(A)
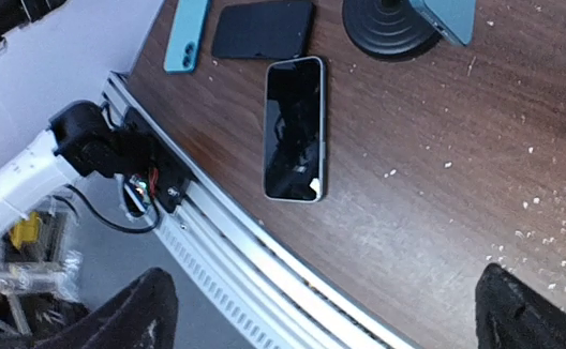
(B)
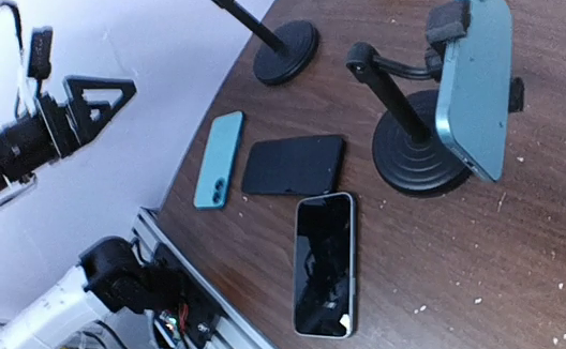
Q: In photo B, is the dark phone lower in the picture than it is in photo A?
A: yes
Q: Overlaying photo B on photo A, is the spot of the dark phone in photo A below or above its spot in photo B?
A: above
